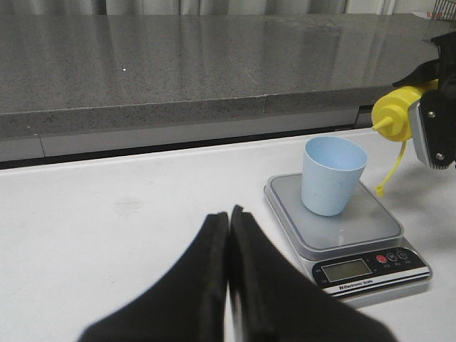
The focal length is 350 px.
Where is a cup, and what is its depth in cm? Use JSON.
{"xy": [335, 160], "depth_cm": 45.6}
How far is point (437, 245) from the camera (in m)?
0.467
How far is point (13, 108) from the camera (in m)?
0.519
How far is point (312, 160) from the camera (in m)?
0.408
